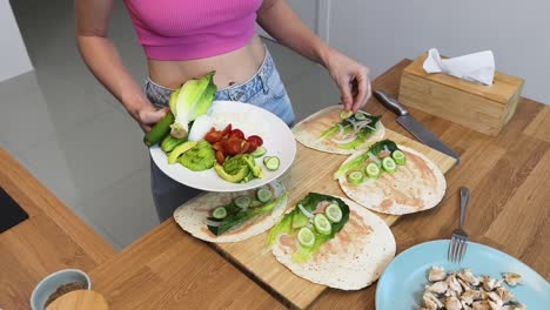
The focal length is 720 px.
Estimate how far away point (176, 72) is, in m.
1.47
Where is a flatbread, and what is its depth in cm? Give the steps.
Pixel: (347, 253)
Edge pixels: (294, 273), (393, 235)
Size in the image = sqrt((393 - 294)^2 + (273 - 235)^2) = 106 px
Real size: about 18.4 cm
Depth = focal length * real size / size in the image = 720 * 18.4 / 106 = 125.0 cm
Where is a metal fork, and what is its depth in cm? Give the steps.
Pixel: (460, 233)
Edge pixels: (455, 262), (465, 188)
Size in the image = sqrt((465 - 455)^2 + (262 - 188)^2) = 75 px
Real size: about 12.9 cm
Depth = focal length * real size / size in the image = 720 * 12.9 / 75 = 123.8 cm
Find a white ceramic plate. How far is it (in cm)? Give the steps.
Pixel: (249, 127)
Edge pixels: (166, 174), (289, 128)
Size in the image = sqrt((289 - 166)^2 + (174 - 128)^2) = 131 px
Real size: about 25.1 cm
Depth = focal length * real size / size in the image = 720 * 25.1 / 131 = 138.0 cm
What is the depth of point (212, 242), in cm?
128.2
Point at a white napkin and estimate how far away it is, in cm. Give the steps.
Pixel: (463, 66)
Edge pixels: (424, 61), (494, 69)
Size in the image = sqrt((494 - 424)^2 + (69 - 61)^2) = 70 px
Real size: about 14.9 cm
Depth = focal length * real size / size in the image = 720 * 14.9 / 70 = 153.3 cm
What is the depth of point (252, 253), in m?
1.26
